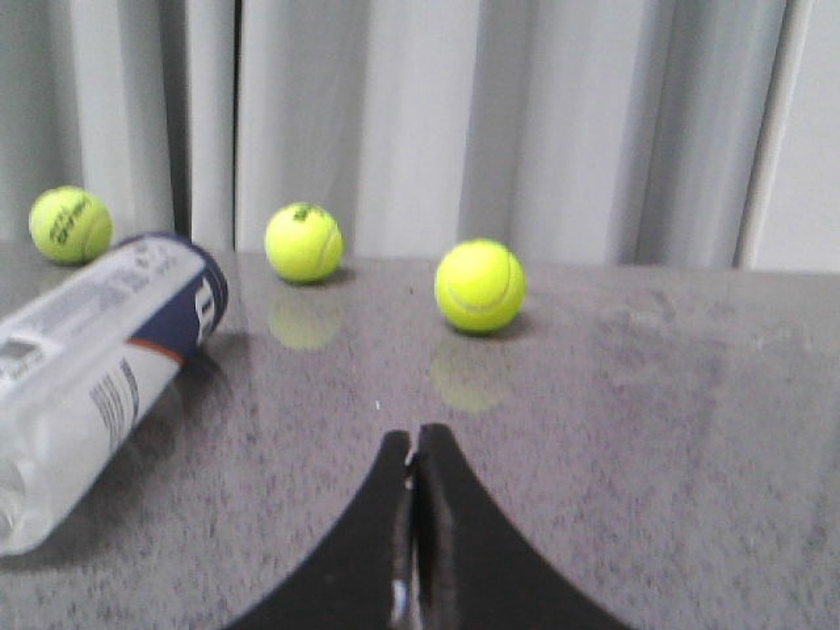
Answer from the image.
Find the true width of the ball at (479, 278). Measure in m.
About 0.068m
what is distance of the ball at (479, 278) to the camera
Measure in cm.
About 46.1cm
